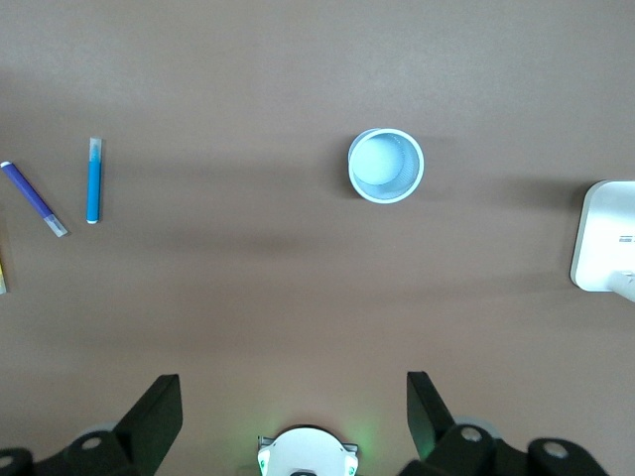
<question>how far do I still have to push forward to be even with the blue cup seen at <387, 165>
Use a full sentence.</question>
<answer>The approach-axis offset between the TCP and the blue cup seen at <387, 165> is 398 millimetres.</answer>
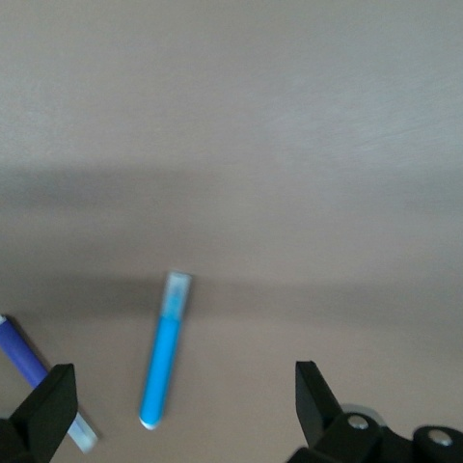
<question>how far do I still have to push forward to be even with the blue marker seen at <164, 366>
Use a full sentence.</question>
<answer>The approach-axis offset between the TCP and the blue marker seen at <164, 366> is 116 millimetres.</answer>
